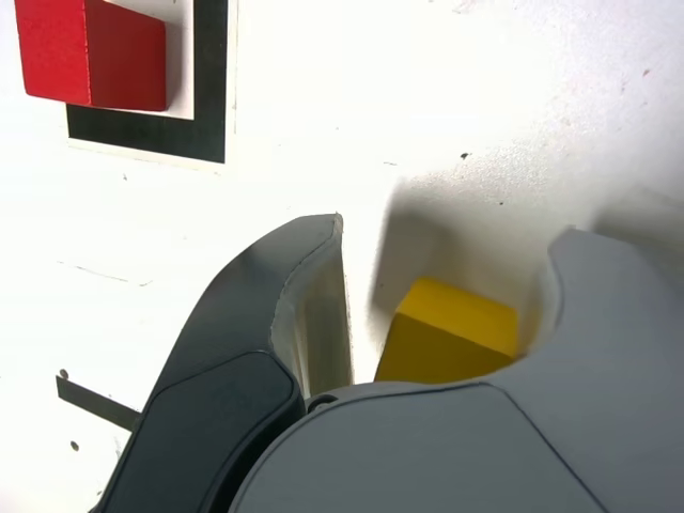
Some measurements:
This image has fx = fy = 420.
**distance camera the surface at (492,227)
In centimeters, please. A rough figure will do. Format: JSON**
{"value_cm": 16}

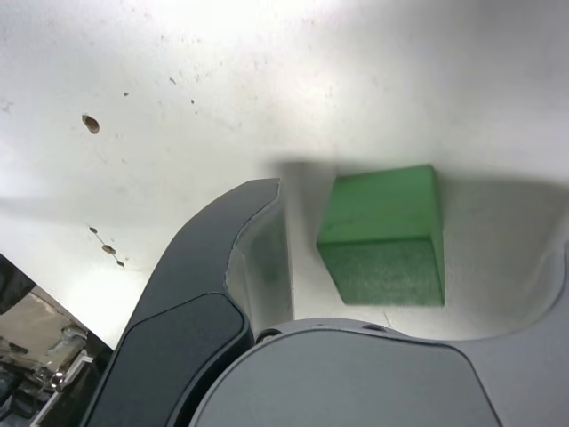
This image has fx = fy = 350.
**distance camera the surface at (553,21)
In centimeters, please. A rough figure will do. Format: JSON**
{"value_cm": 9}

